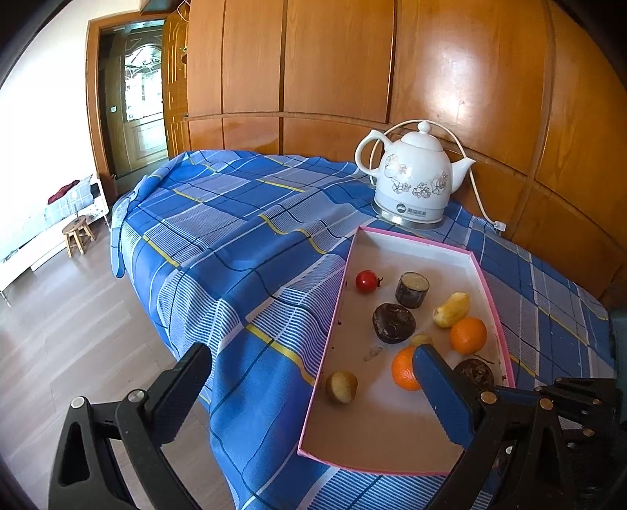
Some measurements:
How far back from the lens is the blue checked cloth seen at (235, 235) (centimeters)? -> 33.7 centimetres
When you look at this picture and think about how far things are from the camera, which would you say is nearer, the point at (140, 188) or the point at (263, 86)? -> the point at (140, 188)
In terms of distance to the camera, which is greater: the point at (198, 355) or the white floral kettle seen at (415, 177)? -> the white floral kettle seen at (415, 177)
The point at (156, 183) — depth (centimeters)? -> 54.9 centimetres
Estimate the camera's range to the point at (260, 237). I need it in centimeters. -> 35.0 centimetres
